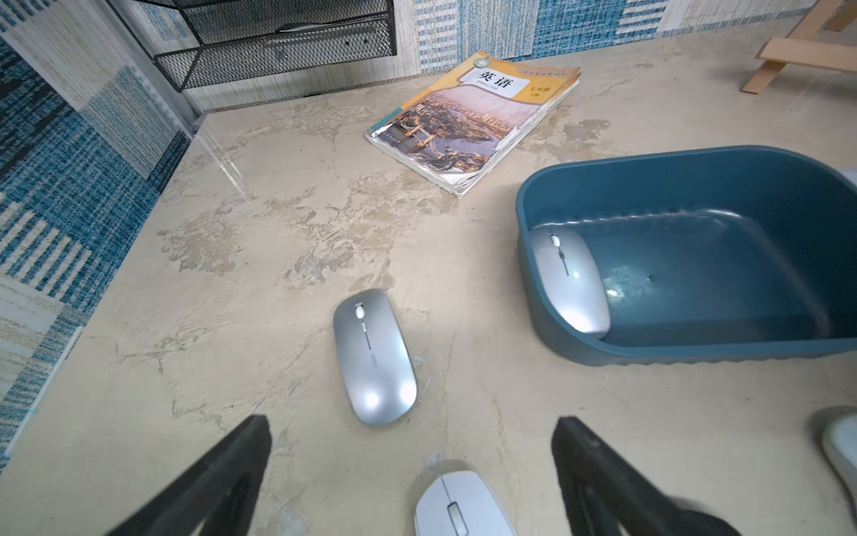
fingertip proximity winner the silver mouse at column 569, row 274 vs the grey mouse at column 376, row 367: The grey mouse
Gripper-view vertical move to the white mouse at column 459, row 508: Down
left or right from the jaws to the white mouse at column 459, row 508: Right
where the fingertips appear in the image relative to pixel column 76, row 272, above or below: Below
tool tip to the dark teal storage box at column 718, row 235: 34 cm
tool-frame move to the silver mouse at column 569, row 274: 13 cm to the right, 3 cm down, 15 cm forward
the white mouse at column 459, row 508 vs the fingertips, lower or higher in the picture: Lower
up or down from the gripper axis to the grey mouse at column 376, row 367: Down
